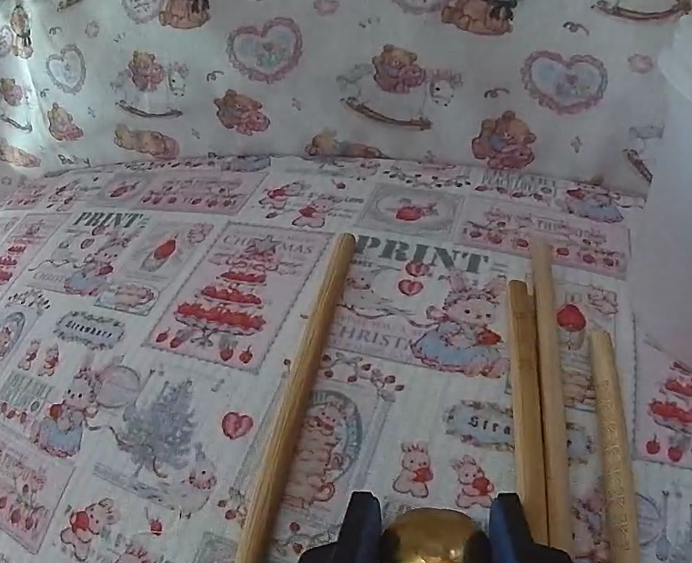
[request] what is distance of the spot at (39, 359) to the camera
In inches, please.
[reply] About 7.4 inches.
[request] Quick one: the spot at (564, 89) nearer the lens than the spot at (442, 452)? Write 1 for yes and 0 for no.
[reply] 0
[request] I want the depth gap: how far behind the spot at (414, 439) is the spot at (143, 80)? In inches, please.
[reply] About 4.1 inches.
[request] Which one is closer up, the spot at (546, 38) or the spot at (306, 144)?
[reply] The spot at (546, 38).
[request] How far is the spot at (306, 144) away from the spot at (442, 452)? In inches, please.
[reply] About 7.0 inches.
